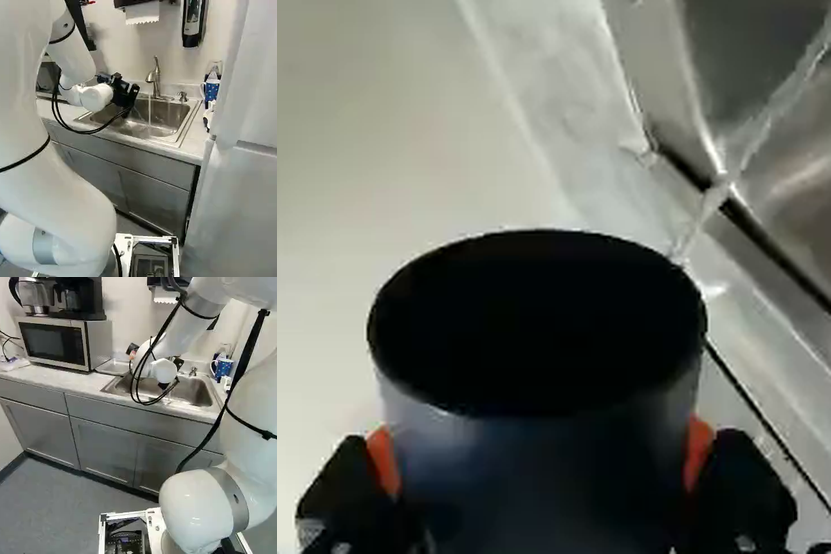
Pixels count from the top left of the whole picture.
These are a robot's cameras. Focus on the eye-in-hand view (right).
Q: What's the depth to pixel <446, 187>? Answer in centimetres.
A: Pixel <446, 187> sits about 49.5 centimetres away.
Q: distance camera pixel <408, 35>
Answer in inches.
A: Looks like 16.3 inches.
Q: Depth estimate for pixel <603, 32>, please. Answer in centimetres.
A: 42.6 centimetres from the camera.
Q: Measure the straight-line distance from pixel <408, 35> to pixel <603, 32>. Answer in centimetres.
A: I get 14.8 centimetres.
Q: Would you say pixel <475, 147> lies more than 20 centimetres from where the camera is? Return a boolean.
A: True
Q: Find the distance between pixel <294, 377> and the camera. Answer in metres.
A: Around 0.572 metres.
